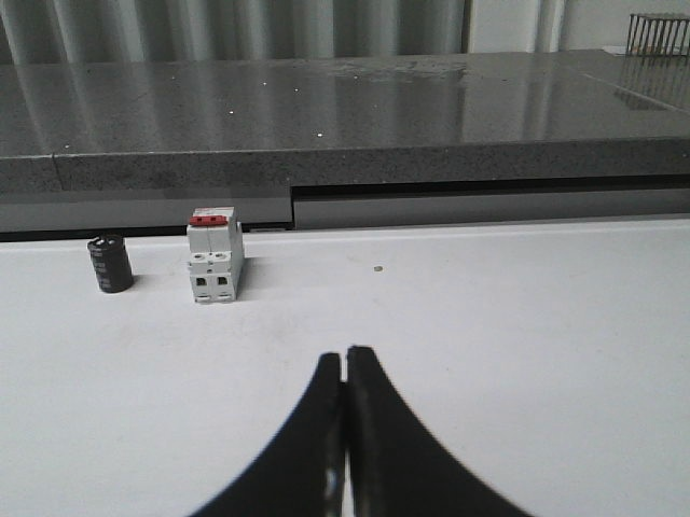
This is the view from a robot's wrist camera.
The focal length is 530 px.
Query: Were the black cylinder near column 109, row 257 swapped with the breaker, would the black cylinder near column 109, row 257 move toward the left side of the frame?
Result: no
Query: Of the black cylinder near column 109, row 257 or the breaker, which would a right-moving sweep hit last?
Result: the breaker
